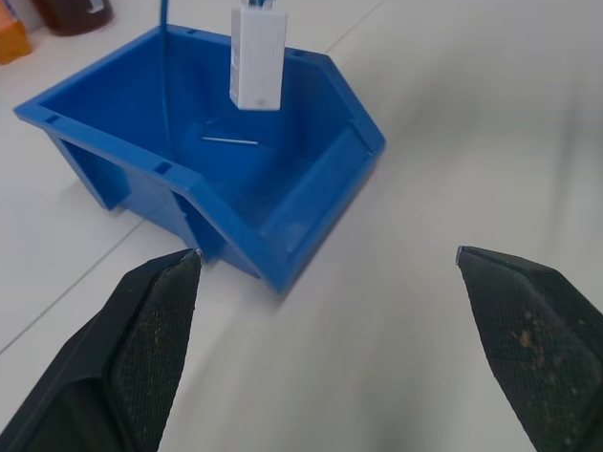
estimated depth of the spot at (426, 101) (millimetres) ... 315
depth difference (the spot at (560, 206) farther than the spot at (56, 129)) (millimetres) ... 36
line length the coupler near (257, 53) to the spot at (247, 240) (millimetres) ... 90
